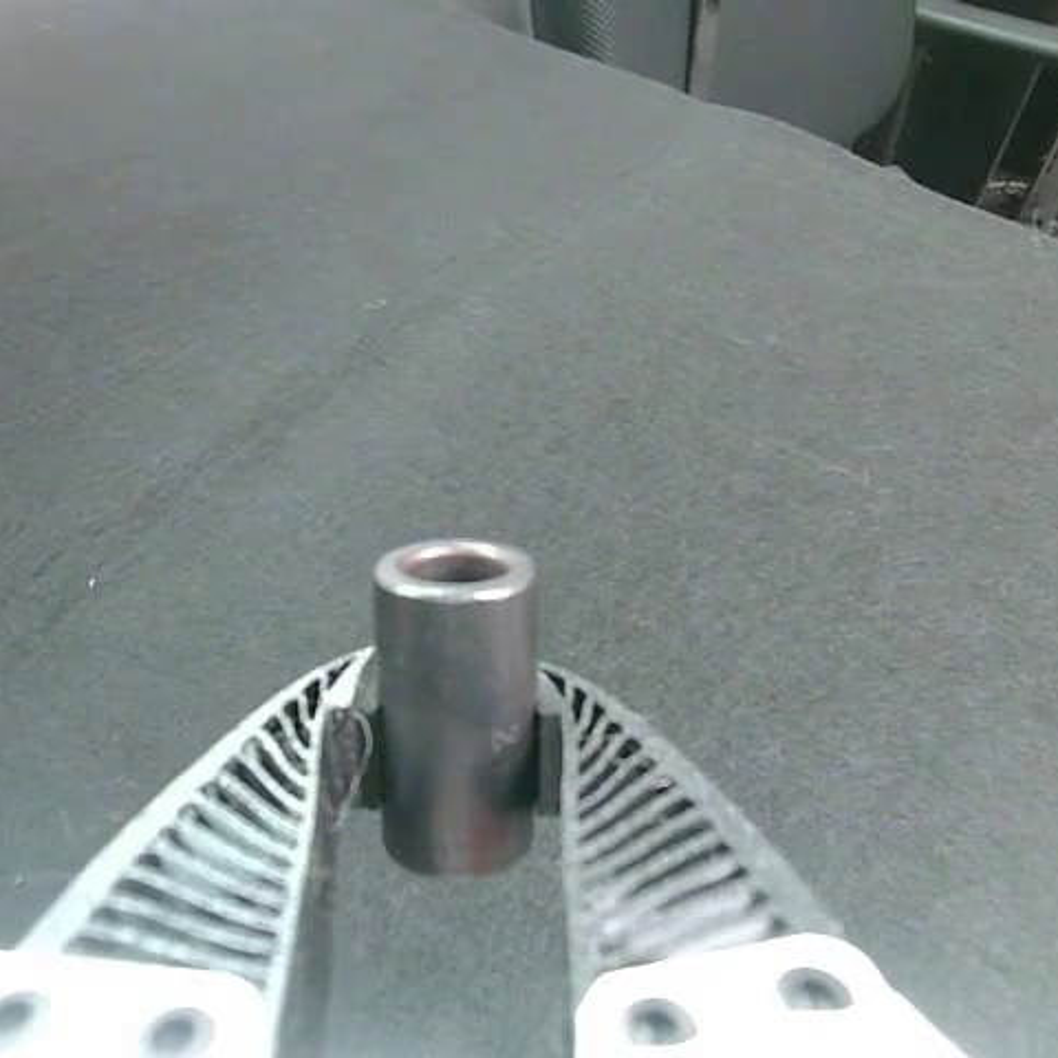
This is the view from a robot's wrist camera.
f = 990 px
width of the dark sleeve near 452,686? About 1.9 centimetres across.
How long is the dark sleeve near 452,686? About 4.1 centimetres.
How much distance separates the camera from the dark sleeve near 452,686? Depth: 11.5 centimetres.
